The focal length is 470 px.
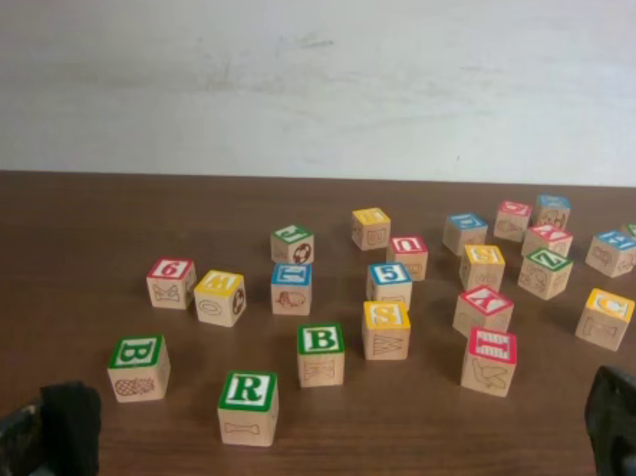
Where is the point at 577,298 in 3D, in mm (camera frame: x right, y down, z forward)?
(226, 53, 399)

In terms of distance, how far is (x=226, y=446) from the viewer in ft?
0.908

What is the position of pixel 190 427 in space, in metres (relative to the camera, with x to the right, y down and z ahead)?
(-0.079, 0.117, 0.288)

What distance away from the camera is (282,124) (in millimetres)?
593

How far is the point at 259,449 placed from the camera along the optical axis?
276 mm

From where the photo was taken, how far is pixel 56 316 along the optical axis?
38.2 cm

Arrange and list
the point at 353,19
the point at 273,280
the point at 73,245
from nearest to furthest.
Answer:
the point at 273,280
the point at 73,245
the point at 353,19

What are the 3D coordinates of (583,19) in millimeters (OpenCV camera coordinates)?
(296, -244, 509)

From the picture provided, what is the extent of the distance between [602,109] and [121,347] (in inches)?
22.98

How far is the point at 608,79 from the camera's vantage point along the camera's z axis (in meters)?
0.539

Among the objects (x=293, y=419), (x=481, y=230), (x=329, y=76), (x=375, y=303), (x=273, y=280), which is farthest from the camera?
(x=329, y=76)

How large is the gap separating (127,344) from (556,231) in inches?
15.12

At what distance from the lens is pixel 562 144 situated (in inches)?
22.88

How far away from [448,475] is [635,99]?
0.519 meters

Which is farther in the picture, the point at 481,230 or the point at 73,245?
the point at 73,245

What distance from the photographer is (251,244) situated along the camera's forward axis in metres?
0.478

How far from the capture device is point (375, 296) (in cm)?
37.4

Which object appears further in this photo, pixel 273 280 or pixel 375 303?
pixel 273 280

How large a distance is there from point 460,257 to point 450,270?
0.027 m

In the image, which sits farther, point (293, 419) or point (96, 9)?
point (96, 9)

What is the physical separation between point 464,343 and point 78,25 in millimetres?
551

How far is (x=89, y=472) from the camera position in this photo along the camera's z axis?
0.093m

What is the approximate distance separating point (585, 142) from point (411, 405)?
45.3 centimetres
